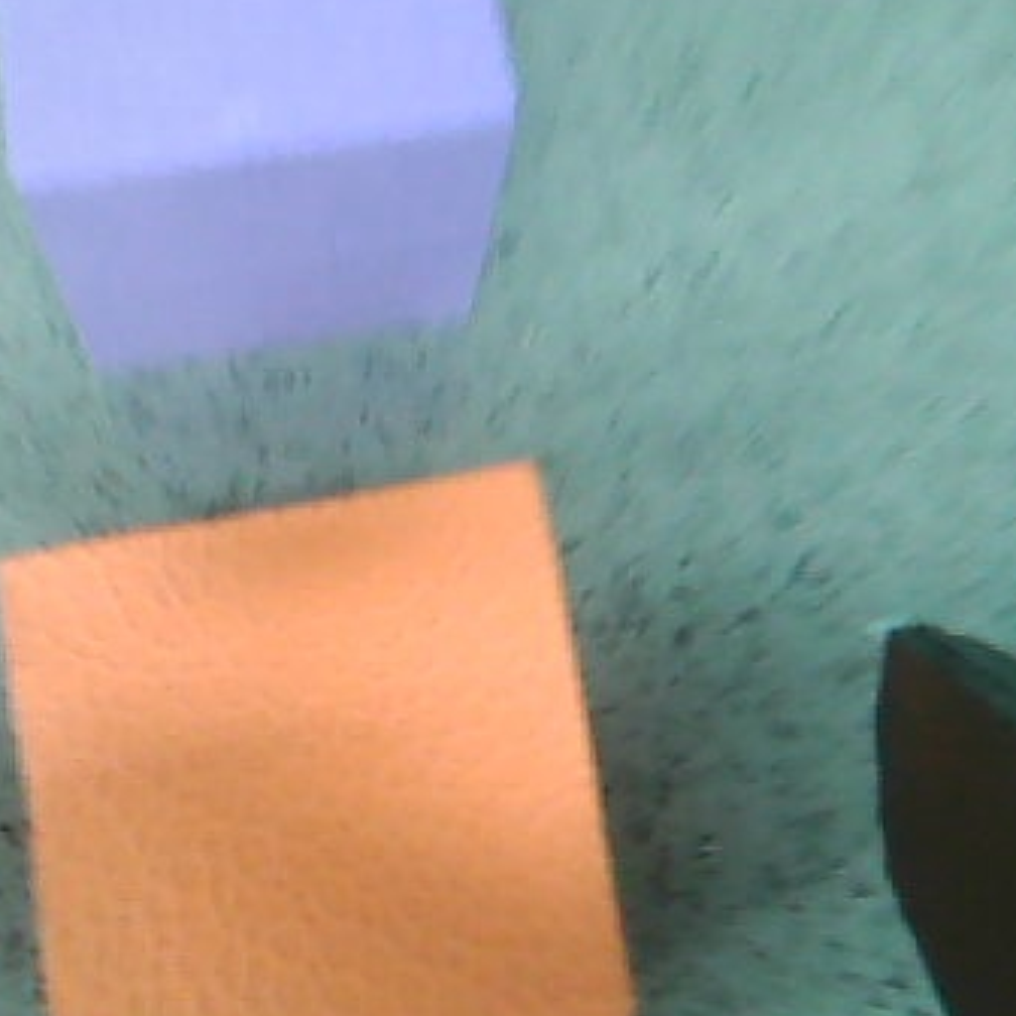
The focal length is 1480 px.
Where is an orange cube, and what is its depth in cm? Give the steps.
Location: (309, 802)
Opposite edges: (31, 858), (593, 755)
Apparent size = sqrt((593 - 31)^2 + (858 - 755)^2) = 571 px
True size: about 5.8 cm
Distance from the camera = focal length * true size / apparent size = 1480 * 5.8 / 571 = 15.0 cm
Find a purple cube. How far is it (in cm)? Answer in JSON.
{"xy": [249, 31], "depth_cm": 18.3}
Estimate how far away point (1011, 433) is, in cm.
22.9
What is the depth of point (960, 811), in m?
0.089
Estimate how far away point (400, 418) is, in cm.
23.0
